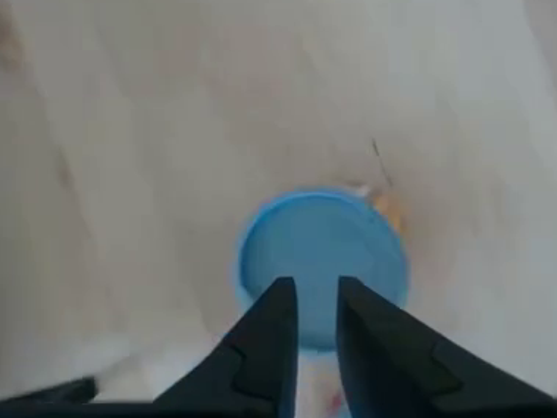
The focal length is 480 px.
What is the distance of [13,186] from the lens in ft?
0.923

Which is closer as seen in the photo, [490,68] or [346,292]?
[346,292]

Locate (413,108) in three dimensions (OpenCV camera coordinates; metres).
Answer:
(0.059, -0.044, 0.211)

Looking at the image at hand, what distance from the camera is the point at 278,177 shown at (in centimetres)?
23.3

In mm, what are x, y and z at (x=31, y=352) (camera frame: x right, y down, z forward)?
(-153, 89, 289)

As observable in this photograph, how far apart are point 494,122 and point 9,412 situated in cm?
20.8

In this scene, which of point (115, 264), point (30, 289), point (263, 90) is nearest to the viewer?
point (263, 90)

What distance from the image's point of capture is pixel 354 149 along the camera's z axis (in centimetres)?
22.0

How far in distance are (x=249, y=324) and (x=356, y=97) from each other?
16.2cm

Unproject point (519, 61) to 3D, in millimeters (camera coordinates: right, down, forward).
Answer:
(99, -60, 197)

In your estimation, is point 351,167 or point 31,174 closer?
point 351,167

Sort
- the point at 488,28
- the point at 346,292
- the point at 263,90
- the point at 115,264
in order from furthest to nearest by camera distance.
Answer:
the point at 115,264 > the point at 263,90 > the point at 488,28 > the point at 346,292

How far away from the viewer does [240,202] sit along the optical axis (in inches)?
9.43

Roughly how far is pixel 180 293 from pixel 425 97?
156mm

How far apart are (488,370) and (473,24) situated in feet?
0.582

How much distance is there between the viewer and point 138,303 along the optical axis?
26.3 cm

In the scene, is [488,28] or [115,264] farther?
[115,264]

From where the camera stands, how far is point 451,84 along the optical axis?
0.206 meters

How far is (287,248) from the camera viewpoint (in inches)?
6.95

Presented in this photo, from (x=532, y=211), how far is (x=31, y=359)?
0.290 meters

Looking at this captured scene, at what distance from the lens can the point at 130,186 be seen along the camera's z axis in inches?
10.14

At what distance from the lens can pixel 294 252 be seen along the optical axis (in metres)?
0.176

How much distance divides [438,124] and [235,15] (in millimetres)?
109
